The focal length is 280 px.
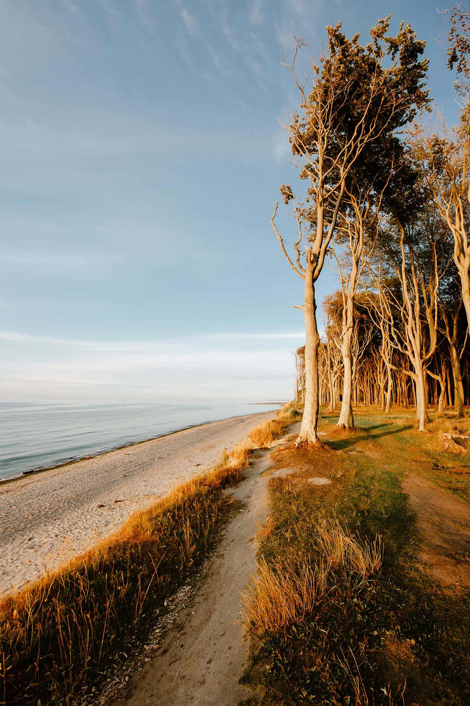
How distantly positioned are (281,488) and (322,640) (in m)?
5.70

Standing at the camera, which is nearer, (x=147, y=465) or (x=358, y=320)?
(x=147, y=465)

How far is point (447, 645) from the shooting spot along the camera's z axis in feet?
10.4

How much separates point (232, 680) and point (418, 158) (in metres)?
20.9

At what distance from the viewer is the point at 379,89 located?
1322cm

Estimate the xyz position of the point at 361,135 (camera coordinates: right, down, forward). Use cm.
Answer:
(612, -1051, 1375)

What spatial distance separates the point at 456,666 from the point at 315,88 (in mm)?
18911

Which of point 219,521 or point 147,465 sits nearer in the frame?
point 219,521

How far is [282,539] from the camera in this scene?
5949mm

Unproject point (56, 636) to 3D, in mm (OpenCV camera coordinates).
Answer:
(-2494, 3957, 3971)

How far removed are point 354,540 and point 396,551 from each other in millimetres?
695

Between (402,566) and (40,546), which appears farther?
(40,546)

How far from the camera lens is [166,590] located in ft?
16.6

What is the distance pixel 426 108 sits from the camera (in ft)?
45.2

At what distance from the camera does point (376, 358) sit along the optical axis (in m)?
41.8

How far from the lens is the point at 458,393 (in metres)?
20.7

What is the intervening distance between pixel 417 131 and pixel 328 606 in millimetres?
20007

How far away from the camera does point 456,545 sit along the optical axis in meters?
5.20

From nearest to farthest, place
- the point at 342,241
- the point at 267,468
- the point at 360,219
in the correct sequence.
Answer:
the point at 267,468 → the point at 360,219 → the point at 342,241

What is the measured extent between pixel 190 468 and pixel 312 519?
35.0 ft

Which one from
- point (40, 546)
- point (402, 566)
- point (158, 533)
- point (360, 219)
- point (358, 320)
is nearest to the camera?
point (402, 566)

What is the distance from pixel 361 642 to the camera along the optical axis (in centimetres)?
325

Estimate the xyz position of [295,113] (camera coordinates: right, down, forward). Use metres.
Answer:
(3.08, -12.21, 14.52)
